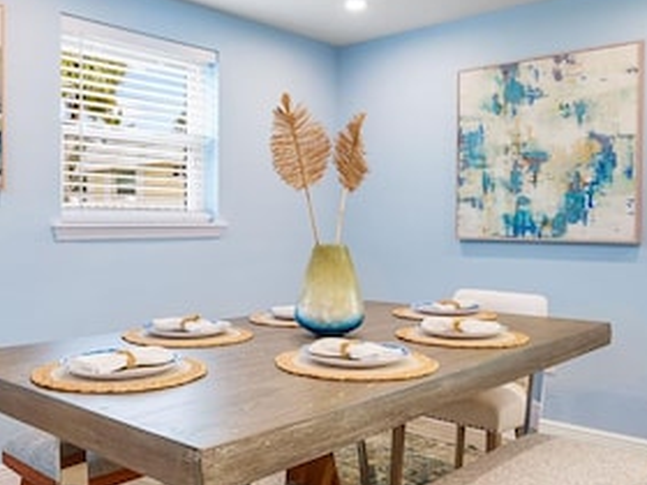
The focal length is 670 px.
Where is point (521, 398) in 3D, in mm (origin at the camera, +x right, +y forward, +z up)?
(735, 2571, -585)

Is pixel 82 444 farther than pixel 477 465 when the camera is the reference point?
No

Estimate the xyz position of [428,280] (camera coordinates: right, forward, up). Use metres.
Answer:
(0.62, 4.05, -0.23)

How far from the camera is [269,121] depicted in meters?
3.97

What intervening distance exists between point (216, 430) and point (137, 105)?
2529 mm

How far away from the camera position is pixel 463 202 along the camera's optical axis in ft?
12.7

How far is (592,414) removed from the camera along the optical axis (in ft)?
11.3

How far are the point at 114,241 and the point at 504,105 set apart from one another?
2.16m

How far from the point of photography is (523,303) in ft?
9.25

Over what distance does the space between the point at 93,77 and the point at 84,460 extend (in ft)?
6.48

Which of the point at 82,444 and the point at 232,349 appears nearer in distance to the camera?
the point at 82,444

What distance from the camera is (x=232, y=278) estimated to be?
376cm

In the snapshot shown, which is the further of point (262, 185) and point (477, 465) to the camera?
point (262, 185)

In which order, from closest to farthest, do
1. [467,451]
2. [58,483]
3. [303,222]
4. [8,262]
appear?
[58,483] < [8,262] < [467,451] < [303,222]

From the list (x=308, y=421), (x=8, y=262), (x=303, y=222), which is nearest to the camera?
(x=308, y=421)

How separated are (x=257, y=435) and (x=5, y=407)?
0.69m

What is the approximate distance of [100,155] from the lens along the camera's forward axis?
3198 millimetres

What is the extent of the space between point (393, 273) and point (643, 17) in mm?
1919

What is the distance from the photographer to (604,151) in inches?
132

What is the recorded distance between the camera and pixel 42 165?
2908 mm

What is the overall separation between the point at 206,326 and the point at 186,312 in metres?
1.48

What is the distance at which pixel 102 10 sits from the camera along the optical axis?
10.2ft

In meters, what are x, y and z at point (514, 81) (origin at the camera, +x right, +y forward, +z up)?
(1.01, 3.64, 0.86)
